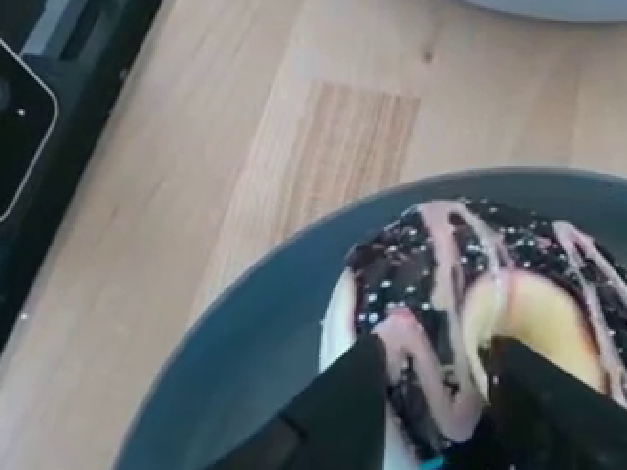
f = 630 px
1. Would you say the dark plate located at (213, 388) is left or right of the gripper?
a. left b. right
a
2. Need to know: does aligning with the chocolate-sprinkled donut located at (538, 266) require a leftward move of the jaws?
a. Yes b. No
b
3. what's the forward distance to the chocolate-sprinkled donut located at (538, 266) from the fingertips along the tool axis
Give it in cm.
1.7 cm
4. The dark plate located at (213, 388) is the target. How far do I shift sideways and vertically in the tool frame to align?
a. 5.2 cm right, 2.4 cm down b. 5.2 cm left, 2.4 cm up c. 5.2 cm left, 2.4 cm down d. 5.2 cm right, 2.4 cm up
c
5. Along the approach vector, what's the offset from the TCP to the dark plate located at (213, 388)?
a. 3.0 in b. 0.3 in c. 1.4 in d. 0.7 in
c
